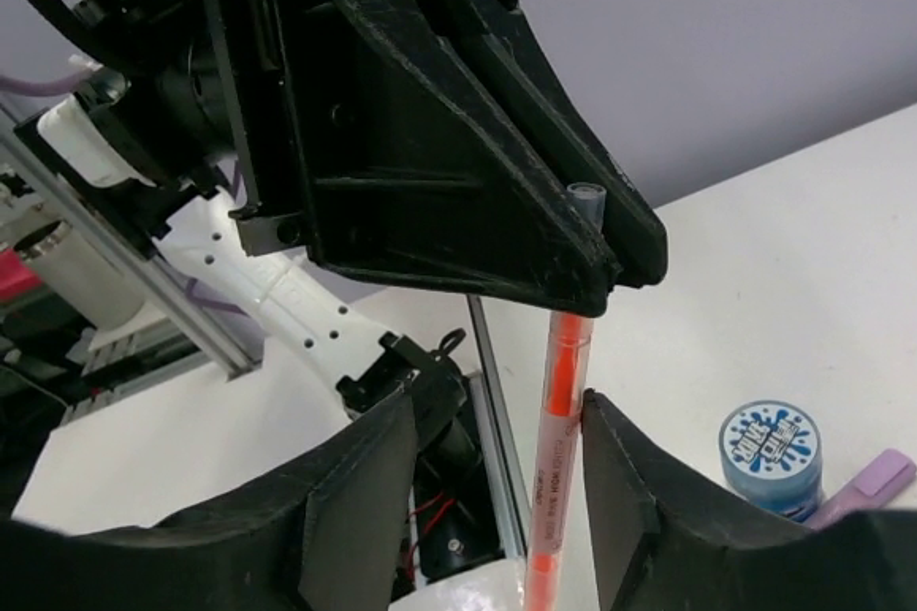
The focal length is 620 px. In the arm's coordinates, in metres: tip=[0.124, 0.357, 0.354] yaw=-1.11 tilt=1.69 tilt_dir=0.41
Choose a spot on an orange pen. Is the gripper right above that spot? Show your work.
Orange pen: pixel (567, 330)
Where the gripper would land: below the picture
Error right in the picture ≈ 0.023 m
Error up in the picture ≈ 0.002 m
Picture right, in the arm's axes = (cos(yaw), sin(yaw)) = (cos(-1.11), sin(-1.11)) = (0.445, -0.896)
Picture up, in the arm's axes = (-sin(yaw), cos(yaw)) = (0.896, 0.445)
Move = error right × picture right + error up × picture up = 0.023 × (0.445, -0.896) + 0.002 × (0.896, 0.445) = (0.012, -0.020) m
Goal = tip + move = (0.124, 0.357) + (0.012, -0.020) = (0.136, 0.337) m
Length of the move = √(0.012² + (-0.020)²) = 0.023 m
Lined up (within 0.02 m)? 0.023 ≥ 0.02, so no
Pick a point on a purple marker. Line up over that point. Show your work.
Purple marker: pixel (892, 469)
Where the gripper would land: below the picture
Error right in the picture ≈ 0.165 m
Error up in the picture ≈ 0.148 m
Picture right, in the arm's axes = (cos(yaw), sin(yaw)) = (cos(-1.11), sin(-1.11)) = (0.445, -0.896)
Picture up, in the arm's axes = (-sin(yaw), cos(yaw)) = (0.896, 0.445)
Move = error right × picture right + error up × picture up = 0.165 × (0.445, -0.896) + 0.148 × (0.896, 0.445) = (0.206, -0.082) m
Goal = tip + move = (0.124, 0.357) + (0.206, -0.082) = (0.330, 0.275) m
Length of the move = √(0.206² + (-0.082)²) = 0.222 m
Already lined up (within 0.02 m)? 0.222 ≥ 0.02, so no
